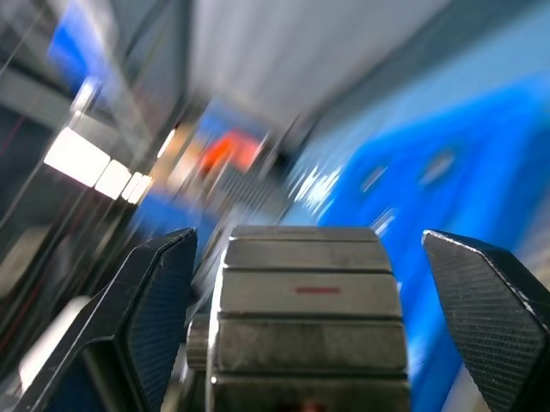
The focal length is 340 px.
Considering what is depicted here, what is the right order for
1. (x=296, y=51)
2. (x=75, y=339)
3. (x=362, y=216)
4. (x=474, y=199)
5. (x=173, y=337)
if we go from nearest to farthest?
(x=75, y=339)
(x=173, y=337)
(x=474, y=199)
(x=362, y=216)
(x=296, y=51)

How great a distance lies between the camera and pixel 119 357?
0.060 meters

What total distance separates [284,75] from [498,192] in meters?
0.703

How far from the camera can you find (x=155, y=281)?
0.073 metres

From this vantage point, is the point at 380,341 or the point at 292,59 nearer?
the point at 380,341

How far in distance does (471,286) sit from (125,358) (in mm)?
78

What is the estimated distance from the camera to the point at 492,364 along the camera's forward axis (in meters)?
0.071

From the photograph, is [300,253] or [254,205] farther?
[254,205]

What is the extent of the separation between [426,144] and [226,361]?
294mm

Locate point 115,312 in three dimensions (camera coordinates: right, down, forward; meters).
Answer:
(-0.029, 0.020, 0.063)

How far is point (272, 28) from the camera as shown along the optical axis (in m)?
0.694

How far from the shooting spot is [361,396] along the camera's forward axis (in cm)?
6.3

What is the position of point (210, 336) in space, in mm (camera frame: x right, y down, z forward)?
(-12, 26, 67)

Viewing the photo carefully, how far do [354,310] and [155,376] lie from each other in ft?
0.145

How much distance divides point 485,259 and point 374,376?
0.037 m

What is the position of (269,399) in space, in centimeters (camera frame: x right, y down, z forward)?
(0.0, 3.6, 6.2)

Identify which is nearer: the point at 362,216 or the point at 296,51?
the point at 362,216

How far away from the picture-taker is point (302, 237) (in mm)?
90

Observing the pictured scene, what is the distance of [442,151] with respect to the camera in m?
0.282

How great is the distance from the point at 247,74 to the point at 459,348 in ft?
2.940

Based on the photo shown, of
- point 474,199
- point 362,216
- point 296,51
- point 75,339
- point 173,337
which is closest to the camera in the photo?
point 75,339

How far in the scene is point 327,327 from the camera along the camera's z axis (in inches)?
2.66

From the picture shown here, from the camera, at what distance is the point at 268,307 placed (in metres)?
0.070
